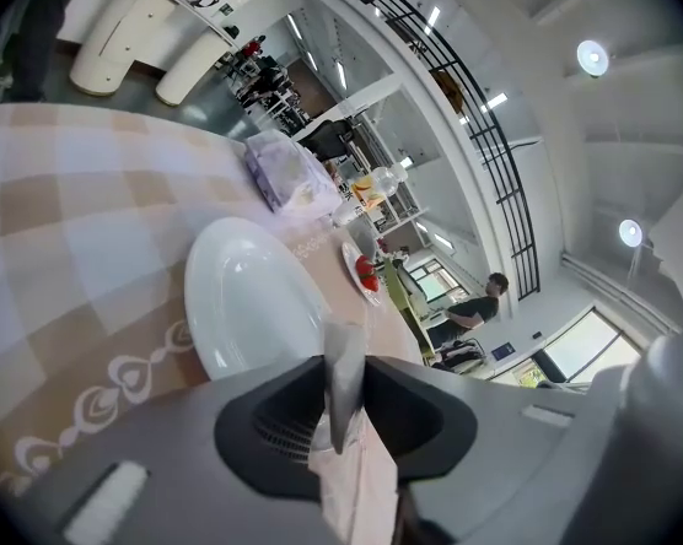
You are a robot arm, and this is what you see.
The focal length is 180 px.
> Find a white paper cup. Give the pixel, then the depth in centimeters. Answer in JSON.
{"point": null, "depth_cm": null}
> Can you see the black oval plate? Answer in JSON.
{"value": false}
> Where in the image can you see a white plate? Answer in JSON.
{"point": [247, 301]}
